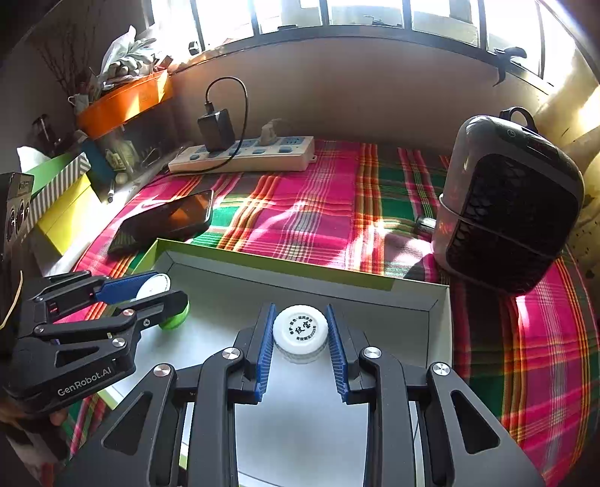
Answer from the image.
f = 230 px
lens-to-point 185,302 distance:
144 millimeters.
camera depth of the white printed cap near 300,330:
104 millimeters.
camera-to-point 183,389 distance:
61 millimeters.
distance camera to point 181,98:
417 millimeters.
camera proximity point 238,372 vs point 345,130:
Point 238,372.
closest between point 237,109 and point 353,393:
Point 353,393.
